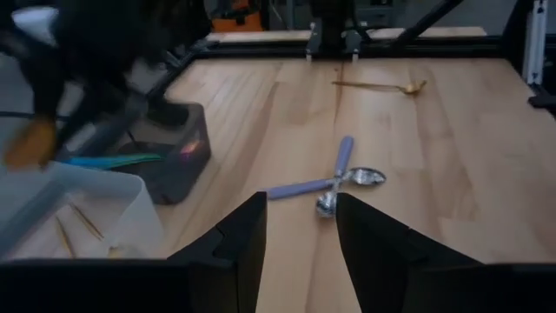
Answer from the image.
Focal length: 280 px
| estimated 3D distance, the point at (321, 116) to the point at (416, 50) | 0.308 m |
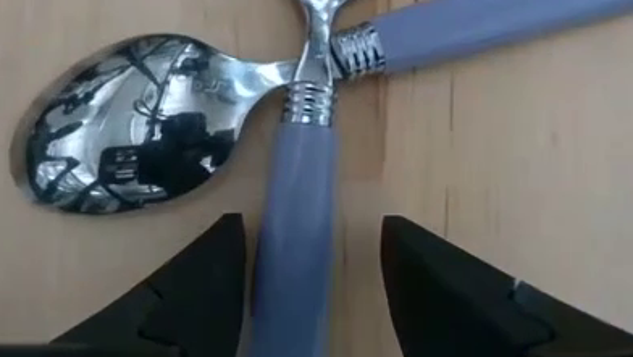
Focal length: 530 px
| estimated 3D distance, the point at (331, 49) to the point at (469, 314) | 0.063 m |
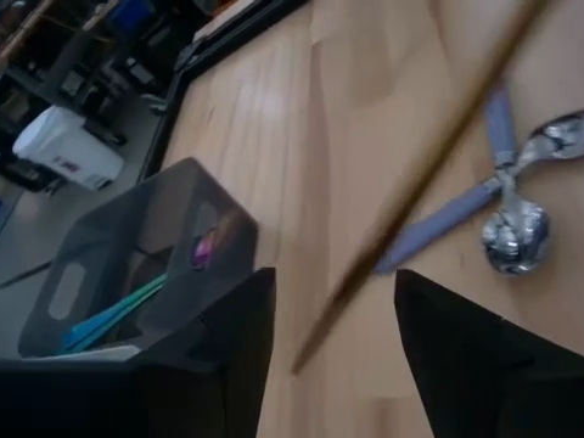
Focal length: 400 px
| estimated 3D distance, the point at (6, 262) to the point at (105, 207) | 4.152 m |
